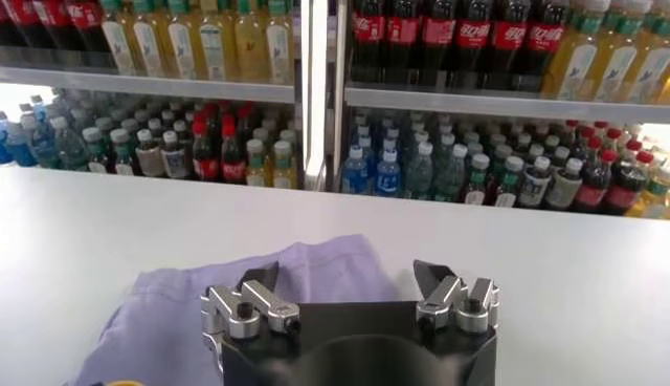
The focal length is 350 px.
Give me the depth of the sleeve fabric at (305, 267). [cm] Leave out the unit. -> 22.7
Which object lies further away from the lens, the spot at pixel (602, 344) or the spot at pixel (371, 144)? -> spot at pixel (371, 144)
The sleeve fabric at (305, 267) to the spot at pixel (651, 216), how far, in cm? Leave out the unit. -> 98.3
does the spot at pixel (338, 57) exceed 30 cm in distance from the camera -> yes
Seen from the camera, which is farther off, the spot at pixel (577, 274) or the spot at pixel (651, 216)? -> spot at pixel (651, 216)
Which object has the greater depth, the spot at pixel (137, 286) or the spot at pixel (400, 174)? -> spot at pixel (400, 174)
